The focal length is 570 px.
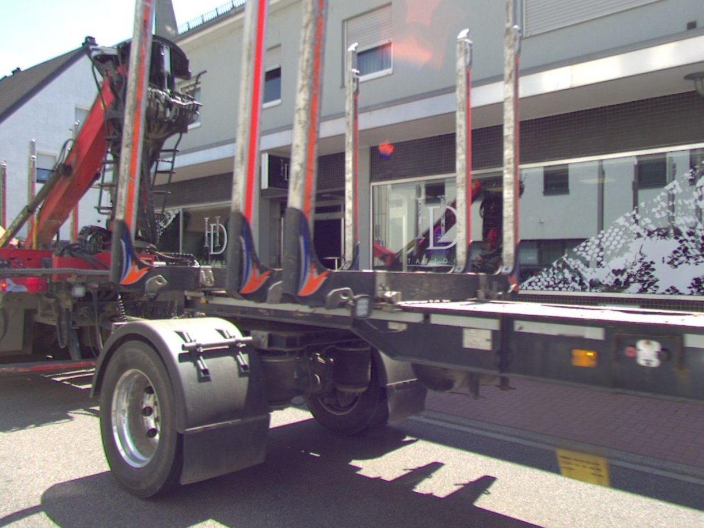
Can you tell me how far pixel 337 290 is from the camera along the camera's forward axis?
444cm

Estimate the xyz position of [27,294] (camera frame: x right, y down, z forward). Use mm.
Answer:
(-3172, 285, 5651)

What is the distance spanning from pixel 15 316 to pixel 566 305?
5.38 meters

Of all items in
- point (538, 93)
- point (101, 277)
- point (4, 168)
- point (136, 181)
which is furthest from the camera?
point (4, 168)

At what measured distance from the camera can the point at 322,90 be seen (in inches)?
101

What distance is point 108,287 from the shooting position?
541cm

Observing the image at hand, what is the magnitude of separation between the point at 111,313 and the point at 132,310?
0.24m

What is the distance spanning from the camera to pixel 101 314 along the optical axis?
557cm

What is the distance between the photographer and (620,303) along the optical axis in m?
3.16

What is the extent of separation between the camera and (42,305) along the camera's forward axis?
5.92 m

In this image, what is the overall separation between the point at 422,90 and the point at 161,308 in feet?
14.7

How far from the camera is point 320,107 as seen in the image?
8.47 ft

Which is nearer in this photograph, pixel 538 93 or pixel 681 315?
pixel 681 315

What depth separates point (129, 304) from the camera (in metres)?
5.52

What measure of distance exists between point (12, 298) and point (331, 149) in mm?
4522

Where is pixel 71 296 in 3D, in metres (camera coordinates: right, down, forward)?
(-2.54, 0.28, 5.24)

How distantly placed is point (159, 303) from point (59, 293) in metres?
1.25

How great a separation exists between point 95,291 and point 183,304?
1315 mm

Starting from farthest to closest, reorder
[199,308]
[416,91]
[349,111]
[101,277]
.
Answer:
[199,308] > [101,277] > [349,111] > [416,91]

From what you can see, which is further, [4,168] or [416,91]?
[4,168]

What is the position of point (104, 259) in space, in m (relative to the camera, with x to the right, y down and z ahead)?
(-2.40, -0.04, 5.58)

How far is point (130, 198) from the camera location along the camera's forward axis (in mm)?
6193

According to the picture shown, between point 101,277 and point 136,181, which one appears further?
point 136,181
